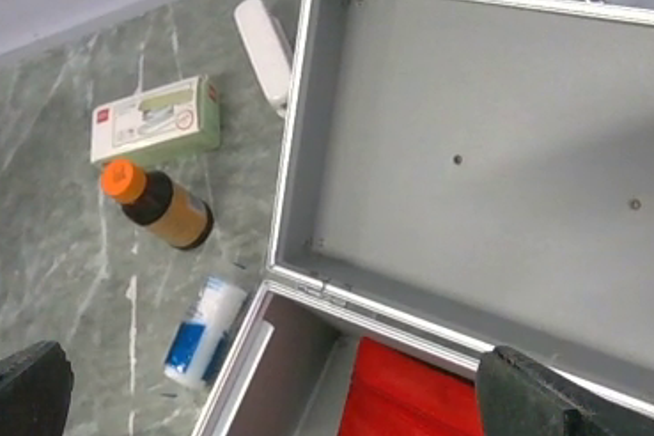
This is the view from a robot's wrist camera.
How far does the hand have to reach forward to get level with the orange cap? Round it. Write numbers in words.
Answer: Eleven inches.
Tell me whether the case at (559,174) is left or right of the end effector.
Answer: Right.
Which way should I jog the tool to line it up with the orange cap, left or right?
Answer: Left.
